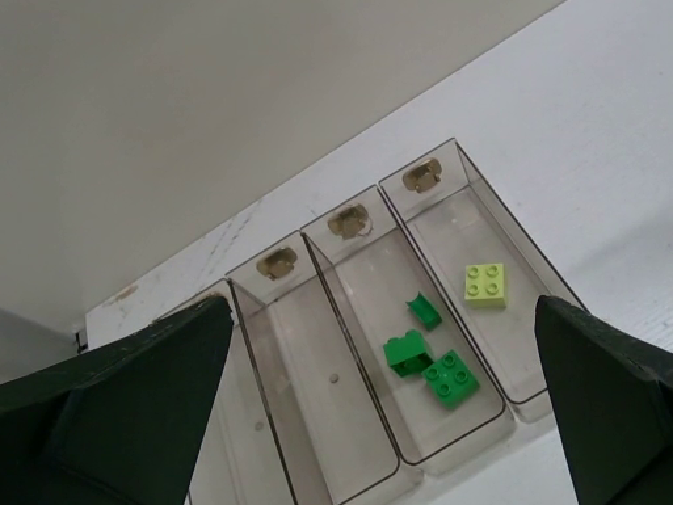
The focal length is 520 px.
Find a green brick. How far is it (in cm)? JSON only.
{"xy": [483, 277], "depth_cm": 42.3}
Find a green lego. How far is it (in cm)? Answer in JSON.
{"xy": [451, 381], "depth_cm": 38.8}
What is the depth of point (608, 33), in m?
0.54
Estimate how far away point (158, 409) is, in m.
0.11
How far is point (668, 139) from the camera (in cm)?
45.4
